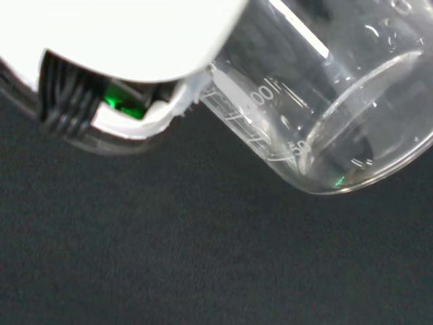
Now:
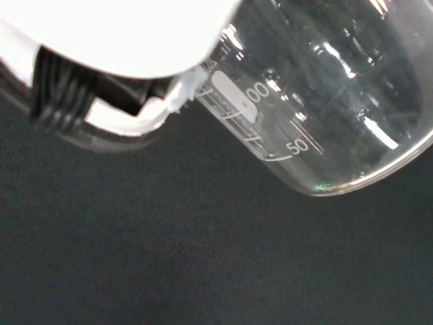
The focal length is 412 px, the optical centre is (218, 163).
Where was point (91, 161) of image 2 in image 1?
[115, 205]
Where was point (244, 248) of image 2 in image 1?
[293, 315]
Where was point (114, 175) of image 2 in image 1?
[138, 221]
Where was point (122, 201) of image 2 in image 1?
[147, 250]
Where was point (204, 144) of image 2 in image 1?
[235, 186]
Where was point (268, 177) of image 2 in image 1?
[315, 225]
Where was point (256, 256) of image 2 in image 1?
out of view
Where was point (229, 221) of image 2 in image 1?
[272, 278]
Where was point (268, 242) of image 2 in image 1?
[323, 308]
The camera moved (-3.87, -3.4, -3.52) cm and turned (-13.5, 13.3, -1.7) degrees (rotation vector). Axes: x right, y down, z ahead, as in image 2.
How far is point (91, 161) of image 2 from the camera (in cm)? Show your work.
In image 1: (115, 205)
Lens distortion: small
With the camera's turn undone = (115, 205) rotated by (13.5, -13.3, 1.7) degrees = (4, 101)
Shift in x = 4 - 91 = -87 px
Pixels from centre = 4 - 218 = -214 px
Depth = (focal length · move right - pixels from centre · move ahead) / shift = (412 · (-3.87) - (-214) · (-3.52)) / (-87) = (-1594.44 - 753.28) / (-87) = -2347.72 / (-87) = 27.0 cm
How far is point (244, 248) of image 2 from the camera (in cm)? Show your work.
In image 1: (293, 315)
Lens distortion: small
With the camera's turn undone = (293, 315) rotated by (13.5, -13.3, 1.7) degrees = (192, 211)
Shift in x = 192 - 244 = -52 px
Pixels from centre = 192 - 218 = -26 px
Depth = (focal length · move right - pixels from centre · move ahead) / shift = (412 · (-3.87) - (-26) · (-3.52)) / (-52) = (-1594.44 - 91.52) / (-52) = -1685.96 / (-52) = 32.4 cm
